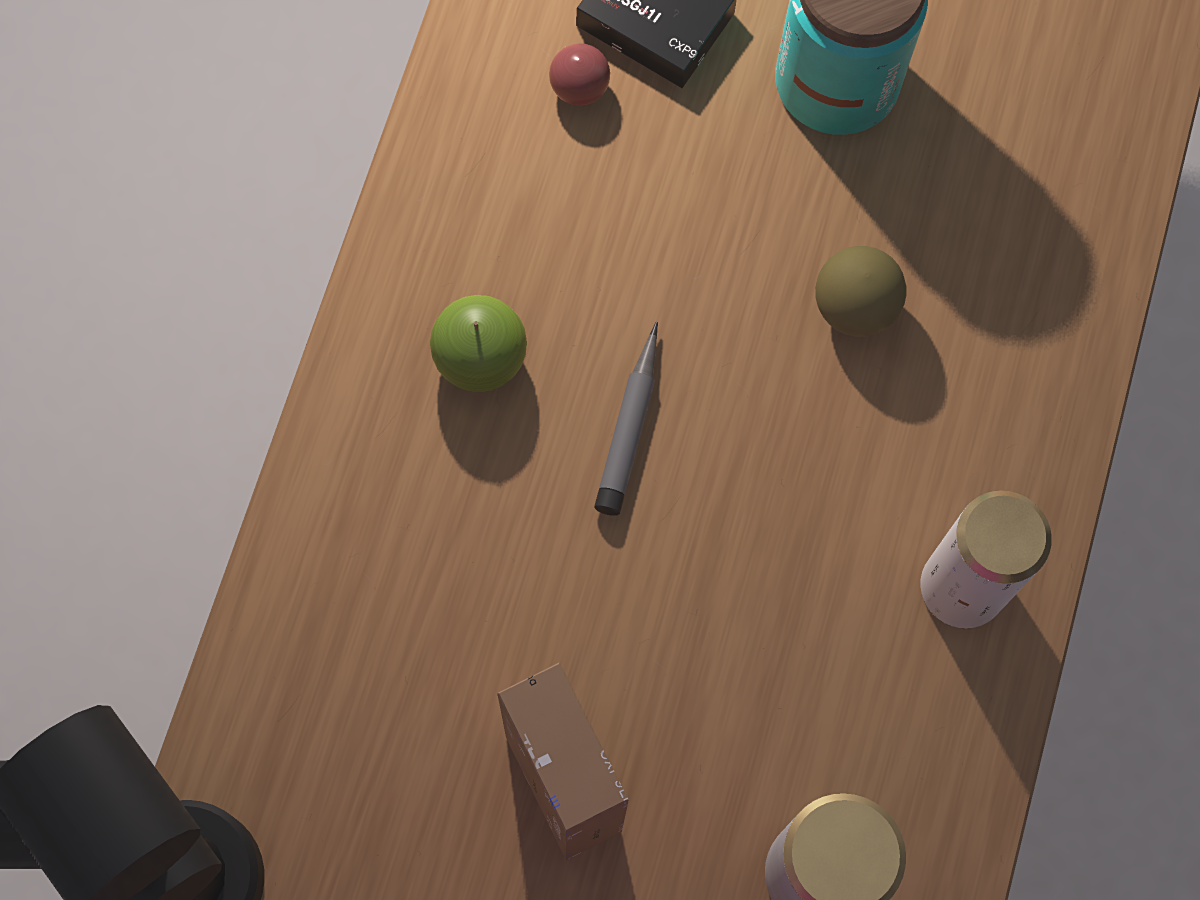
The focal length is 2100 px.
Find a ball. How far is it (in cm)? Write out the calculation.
Location: (860, 291)
Edge pixels: (820, 311), (901, 270)
Apparent size = √((901 - 820)² + (311 - 270)²) = 91 px
Physical size ≈ 5.6 cm
Distance = focal length · physical size / apparent size = 2100 · 5.6 / 91 = 129.2 cm
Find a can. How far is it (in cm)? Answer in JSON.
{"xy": [837, 853], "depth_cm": 112.6}
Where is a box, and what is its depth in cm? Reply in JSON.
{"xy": [563, 761], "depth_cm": 110.0}
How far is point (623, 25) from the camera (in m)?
1.369
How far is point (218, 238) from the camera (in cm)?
210.0
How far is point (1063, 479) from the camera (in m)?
1.313
